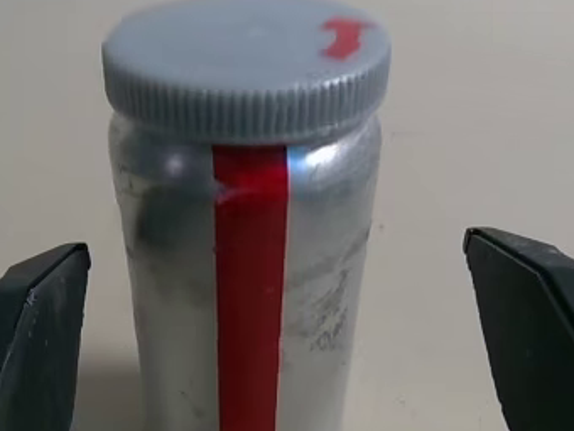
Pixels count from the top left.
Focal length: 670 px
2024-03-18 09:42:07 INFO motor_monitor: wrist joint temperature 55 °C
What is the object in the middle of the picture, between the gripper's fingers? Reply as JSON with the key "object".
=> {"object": "bottle"}
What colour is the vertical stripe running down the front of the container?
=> Red
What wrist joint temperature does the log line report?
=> 55 °C
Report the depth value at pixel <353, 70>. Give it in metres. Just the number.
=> 0.100
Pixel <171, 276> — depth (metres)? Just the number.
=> 0.114
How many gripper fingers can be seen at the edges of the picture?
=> Two
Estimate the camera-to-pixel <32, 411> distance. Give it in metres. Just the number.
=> 0.089
